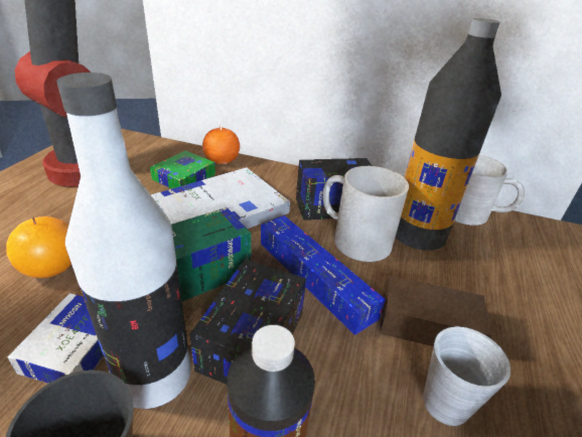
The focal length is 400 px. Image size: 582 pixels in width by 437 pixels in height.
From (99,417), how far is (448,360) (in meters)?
0.34

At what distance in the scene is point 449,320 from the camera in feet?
1.46

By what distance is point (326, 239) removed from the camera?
0.61 metres

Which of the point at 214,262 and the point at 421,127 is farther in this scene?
the point at 421,127

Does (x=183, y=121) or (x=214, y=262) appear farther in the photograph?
(x=183, y=121)

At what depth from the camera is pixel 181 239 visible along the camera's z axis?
0.48 metres

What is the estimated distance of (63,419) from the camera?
32.9 centimetres

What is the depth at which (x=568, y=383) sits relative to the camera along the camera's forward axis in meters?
0.44

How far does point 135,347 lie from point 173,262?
0.261ft

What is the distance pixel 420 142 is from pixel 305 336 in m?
0.30

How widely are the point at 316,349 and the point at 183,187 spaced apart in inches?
14.25

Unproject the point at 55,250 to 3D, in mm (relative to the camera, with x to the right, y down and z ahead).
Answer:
(-285, 39, 479)

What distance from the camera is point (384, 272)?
0.56 metres

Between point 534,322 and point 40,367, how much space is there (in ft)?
1.84

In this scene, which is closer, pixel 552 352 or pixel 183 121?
pixel 552 352

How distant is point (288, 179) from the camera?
0.76 metres

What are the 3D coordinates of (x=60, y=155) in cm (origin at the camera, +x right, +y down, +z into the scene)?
(-39.4, -10.8, 67.6)

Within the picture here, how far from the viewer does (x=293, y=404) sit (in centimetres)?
28.5

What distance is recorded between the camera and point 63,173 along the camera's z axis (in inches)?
26.29

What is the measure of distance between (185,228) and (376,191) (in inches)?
11.33

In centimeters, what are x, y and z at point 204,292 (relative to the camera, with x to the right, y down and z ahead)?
(-11.0, 9.5, 50.7)
